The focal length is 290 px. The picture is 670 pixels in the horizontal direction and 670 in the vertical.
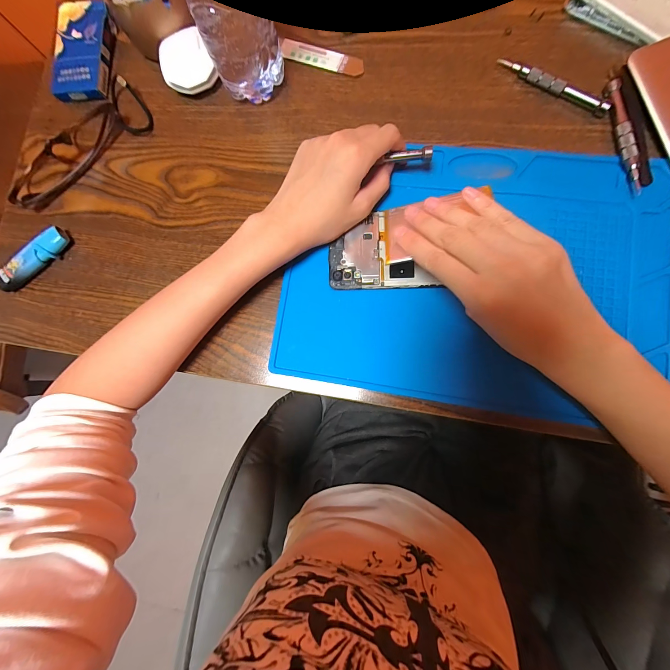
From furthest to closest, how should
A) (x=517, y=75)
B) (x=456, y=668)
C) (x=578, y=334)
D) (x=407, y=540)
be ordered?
1. (x=407, y=540)
2. (x=517, y=75)
3. (x=456, y=668)
4. (x=578, y=334)

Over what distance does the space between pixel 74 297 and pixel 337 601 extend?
36.5cm

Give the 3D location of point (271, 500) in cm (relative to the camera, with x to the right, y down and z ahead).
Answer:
(-10.0, 25.8, 45.4)

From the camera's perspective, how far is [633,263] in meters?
0.238

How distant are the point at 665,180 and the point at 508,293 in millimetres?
215

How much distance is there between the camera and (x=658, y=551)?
0.390 m

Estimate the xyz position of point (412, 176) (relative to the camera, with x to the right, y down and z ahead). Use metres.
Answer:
(0.072, -0.147, 0.268)

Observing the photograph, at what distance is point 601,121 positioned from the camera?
25.7cm

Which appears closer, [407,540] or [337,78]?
[337,78]

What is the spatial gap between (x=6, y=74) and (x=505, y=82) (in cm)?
117.5

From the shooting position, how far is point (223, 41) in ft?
0.780

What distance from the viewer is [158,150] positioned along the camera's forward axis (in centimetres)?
30.5

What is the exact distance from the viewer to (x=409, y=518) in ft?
1.131

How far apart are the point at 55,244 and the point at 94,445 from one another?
221 millimetres

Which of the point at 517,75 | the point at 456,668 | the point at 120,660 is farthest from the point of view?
the point at 120,660

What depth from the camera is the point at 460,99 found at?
0.895 feet

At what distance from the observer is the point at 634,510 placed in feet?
1.376

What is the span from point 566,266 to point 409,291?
0.352ft

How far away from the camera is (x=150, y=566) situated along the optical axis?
0.988m

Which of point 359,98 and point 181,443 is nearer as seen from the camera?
point 359,98

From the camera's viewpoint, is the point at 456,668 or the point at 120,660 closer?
the point at 456,668

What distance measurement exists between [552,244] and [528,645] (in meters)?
0.536

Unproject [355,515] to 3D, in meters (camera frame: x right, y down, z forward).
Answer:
(0.025, 0.219, 0.351)
